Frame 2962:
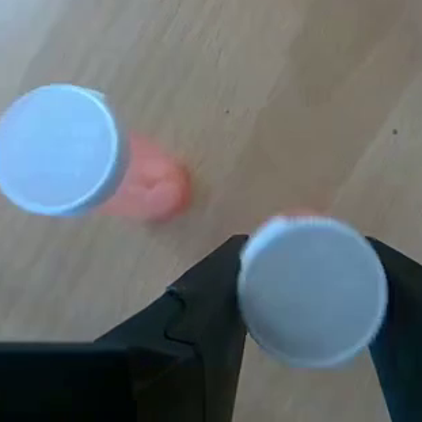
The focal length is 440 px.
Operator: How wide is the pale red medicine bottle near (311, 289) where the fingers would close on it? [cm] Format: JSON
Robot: {"result_cm": 2.7}
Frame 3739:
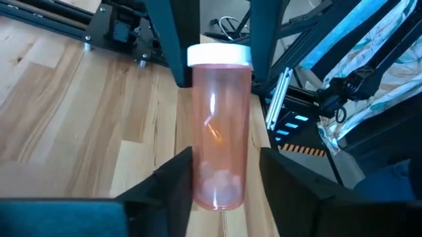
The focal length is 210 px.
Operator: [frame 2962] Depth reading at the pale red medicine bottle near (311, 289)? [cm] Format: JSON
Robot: {"result_cm": 7.8}
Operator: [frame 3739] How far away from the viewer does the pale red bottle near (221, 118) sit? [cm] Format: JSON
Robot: {"result_cm": 9.3}
